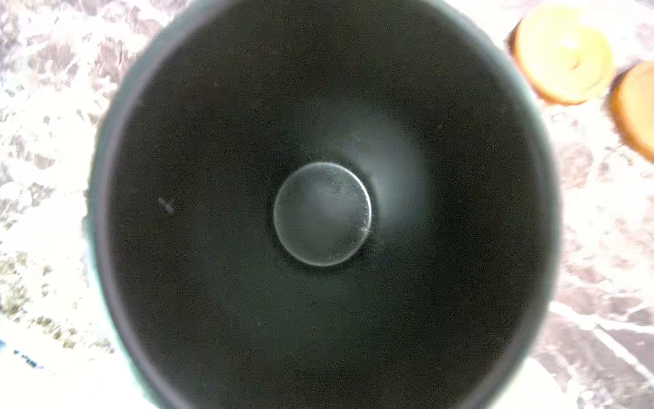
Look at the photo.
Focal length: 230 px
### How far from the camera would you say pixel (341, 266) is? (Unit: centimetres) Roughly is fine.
13

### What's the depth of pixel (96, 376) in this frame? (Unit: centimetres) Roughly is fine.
18

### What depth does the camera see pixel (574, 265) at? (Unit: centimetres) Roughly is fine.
22

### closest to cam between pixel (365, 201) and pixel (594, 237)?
pixel (365, 201)

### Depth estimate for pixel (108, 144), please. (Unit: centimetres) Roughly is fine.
4

